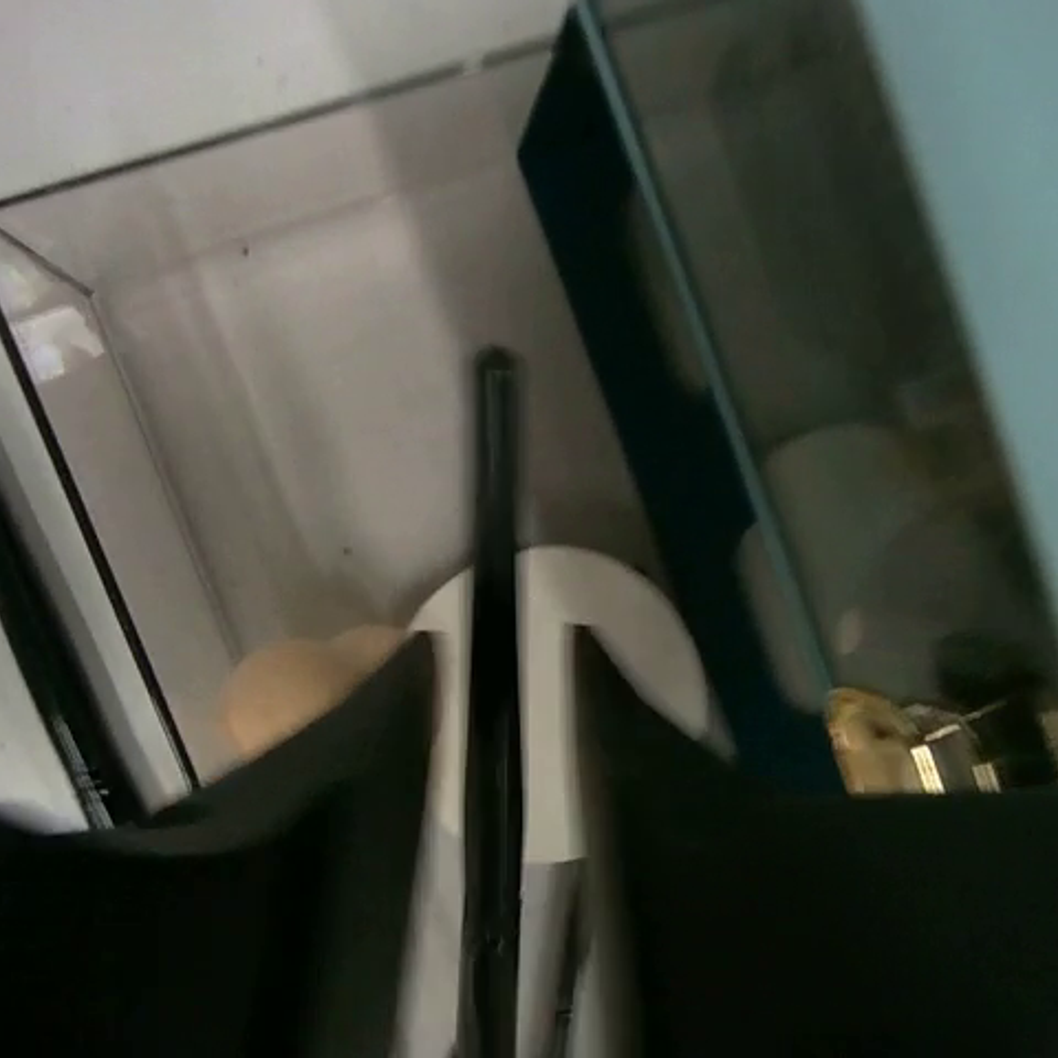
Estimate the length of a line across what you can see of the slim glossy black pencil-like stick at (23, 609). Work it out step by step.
Real size ≈ 1.4 cm
Edge pixels: (0, 620), (50, 598)
Size in pixels = √((50 − 0)² + (620 − 598)²) = 55 px
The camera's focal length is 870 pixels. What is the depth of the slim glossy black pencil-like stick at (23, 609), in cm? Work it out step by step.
Distance = focal length × real size / size in pixels = 870 × 1.4 / 55 = 22.1 cm
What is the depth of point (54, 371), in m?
0.236
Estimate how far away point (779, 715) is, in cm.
27.4
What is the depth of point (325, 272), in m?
0.249
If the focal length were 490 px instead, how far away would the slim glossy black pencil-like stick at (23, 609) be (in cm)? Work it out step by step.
Distance = focal length × real size / size in pixels = 490 × 1.4 / 55 = 12.5 cm
